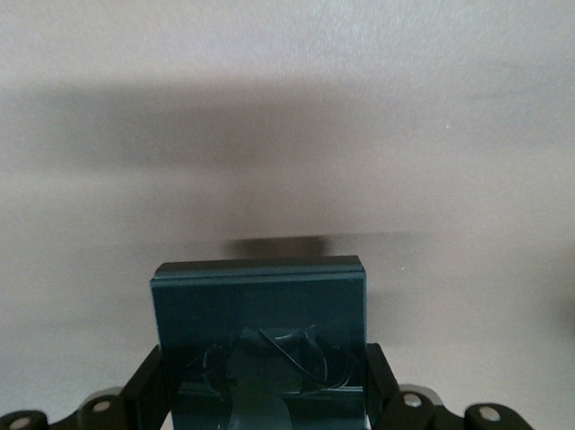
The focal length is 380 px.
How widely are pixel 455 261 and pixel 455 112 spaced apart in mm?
64

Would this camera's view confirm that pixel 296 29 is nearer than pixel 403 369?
Yes

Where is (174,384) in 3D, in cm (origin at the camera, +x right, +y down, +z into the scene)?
(-3.9, 5.9, 13.3)

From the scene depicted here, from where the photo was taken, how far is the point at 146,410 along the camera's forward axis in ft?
0.407

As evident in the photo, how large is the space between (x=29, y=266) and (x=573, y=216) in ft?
0.760

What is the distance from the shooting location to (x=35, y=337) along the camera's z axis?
178mm

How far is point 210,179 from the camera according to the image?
15.1 centimetres

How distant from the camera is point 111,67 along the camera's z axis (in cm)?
13.6

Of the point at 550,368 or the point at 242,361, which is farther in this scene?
the point at 550,368

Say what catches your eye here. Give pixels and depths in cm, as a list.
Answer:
- dark phone (259, 319): 12.6 cm

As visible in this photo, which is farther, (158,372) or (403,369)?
(403,369)

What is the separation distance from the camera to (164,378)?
13.8 centimetres

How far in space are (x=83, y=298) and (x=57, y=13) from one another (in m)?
0.114

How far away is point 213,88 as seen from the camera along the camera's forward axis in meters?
0.139

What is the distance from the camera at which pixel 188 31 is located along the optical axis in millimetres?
132

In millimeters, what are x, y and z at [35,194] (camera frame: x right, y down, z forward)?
(-100, -8, 153)

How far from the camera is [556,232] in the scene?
0.160 metres

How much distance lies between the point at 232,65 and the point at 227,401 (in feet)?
0.387
